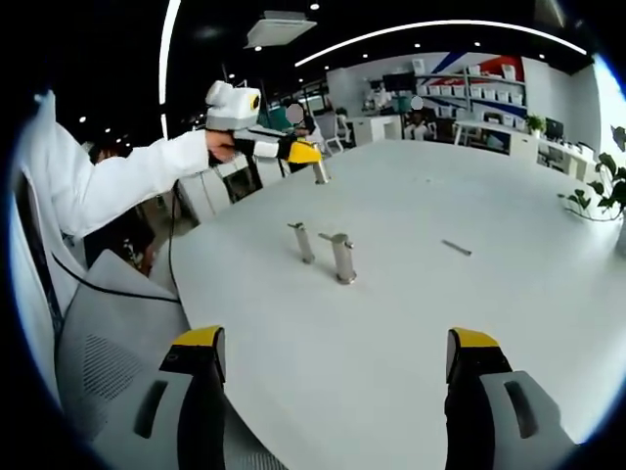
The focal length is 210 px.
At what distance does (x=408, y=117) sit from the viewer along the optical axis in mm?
3464

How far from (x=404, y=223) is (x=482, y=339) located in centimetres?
28.8

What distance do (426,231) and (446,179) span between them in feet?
0.875

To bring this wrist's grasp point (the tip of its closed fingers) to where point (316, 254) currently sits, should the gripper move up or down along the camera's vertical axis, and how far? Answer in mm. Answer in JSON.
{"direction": "up", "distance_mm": 40}

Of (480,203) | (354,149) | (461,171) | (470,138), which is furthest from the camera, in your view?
(470,138)

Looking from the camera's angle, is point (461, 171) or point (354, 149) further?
point (354, 149)

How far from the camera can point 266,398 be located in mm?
152

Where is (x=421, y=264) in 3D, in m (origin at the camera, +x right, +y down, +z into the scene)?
(0.129, 0.034, 0.259)

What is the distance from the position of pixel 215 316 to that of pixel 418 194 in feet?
1.503

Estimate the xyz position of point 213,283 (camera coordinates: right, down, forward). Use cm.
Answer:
(-18.9, 7.4, 31.2)

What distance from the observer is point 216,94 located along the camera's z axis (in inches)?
7.83

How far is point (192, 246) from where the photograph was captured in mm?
445

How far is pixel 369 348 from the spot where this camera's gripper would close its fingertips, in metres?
0.083

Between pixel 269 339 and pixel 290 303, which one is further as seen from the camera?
pixel 290 303

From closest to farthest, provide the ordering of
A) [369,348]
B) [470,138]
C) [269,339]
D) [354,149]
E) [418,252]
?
[369,348]
[269,339]
[418,252]
[354,149]
[470,138]

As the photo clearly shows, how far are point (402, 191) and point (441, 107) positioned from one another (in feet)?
16.824

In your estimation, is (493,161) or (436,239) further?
(493,161)

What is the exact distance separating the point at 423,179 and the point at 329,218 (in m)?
0.290

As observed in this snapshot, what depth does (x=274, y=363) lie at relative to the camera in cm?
18.5

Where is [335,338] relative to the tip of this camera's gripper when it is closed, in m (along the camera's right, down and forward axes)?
(0.006, 0.041, 0.075)

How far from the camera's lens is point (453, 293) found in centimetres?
20.8

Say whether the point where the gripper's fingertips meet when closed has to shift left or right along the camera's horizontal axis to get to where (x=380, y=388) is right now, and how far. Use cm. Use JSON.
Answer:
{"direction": "right", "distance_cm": 4.5}

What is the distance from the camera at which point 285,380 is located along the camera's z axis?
0.550 ft

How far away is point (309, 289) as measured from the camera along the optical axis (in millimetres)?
267

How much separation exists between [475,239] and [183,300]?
0.498m

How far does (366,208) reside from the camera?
418 millimetres

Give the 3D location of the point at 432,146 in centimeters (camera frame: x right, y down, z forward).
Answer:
(50.3, -43.7, 81.1)
